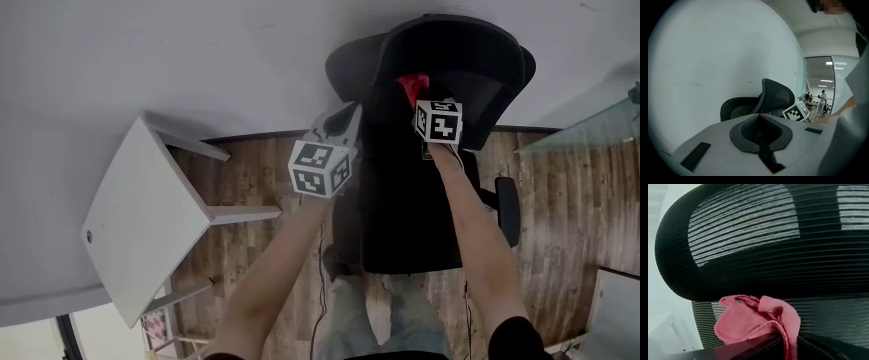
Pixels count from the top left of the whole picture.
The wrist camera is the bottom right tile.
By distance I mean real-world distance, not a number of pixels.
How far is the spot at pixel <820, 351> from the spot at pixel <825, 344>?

Roughly 0.9 cm.

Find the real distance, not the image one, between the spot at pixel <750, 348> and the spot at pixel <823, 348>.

I get 5.6 cm.

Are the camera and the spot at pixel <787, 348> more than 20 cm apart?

no

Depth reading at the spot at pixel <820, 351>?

4.7 cm, roughly.

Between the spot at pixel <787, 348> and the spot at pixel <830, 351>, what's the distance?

Approximately 5.5 cm.

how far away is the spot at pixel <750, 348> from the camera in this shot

It's 6.3 cm away.

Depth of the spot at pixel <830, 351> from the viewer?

About 4.1 cm from the camera.

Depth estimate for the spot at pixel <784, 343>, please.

Close to 8.4 cm.

